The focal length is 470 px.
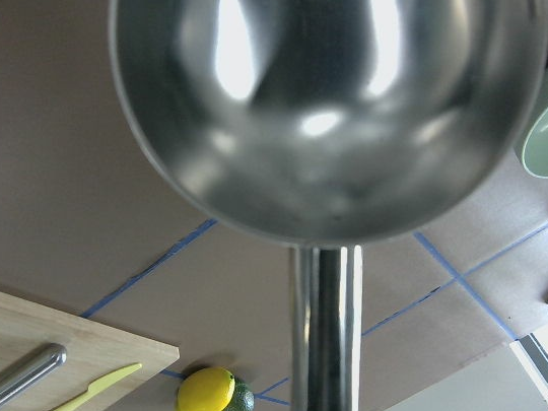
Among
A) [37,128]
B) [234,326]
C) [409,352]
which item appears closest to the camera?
[37,128]

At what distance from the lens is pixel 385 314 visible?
734 mm

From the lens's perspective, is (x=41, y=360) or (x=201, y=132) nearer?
(x=201, y=132)

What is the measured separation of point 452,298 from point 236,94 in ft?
2.35

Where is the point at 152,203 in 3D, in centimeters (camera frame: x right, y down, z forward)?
(-11.3, -0.2, 43.8)

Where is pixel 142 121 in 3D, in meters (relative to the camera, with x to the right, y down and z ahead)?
(-0.036, -0.023, 0.128)

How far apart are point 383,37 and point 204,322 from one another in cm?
52.6

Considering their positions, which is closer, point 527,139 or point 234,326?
point 527,139

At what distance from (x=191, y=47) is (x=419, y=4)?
0.07 meters

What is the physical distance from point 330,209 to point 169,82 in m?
0.06

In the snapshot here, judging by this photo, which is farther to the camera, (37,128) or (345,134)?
(37,128)

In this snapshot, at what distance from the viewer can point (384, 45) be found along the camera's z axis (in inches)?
5.41

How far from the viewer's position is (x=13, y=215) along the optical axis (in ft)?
1.33

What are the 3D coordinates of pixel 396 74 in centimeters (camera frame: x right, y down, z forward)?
(3.6, -3.9, 13.8)

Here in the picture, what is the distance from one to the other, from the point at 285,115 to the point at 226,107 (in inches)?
0.69

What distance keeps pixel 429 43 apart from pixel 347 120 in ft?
0.11

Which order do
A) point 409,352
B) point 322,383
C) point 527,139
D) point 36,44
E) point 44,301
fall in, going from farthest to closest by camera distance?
point 409,352 → point 44,301 → point 527,139 → point 36,44 → point 322,383

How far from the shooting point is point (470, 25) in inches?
5.24

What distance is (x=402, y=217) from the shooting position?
0.13 m

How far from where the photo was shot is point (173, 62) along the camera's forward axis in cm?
13.4

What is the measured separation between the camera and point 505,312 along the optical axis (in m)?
0.87

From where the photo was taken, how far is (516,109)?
13.3cm

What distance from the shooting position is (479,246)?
66.2cm
